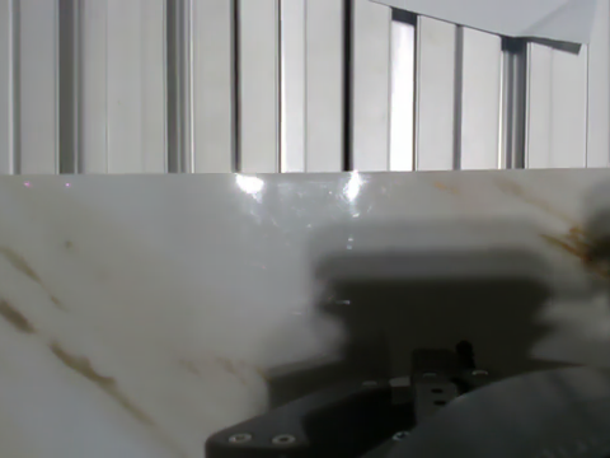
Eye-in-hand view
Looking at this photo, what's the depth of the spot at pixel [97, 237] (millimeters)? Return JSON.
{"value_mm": 244}
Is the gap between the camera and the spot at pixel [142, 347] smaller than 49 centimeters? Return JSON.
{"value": true}
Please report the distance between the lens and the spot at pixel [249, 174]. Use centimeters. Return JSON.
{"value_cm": 24.0}
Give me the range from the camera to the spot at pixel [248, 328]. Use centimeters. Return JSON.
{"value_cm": 24.1}
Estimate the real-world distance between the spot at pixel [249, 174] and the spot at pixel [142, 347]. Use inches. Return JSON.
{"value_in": 3.3}
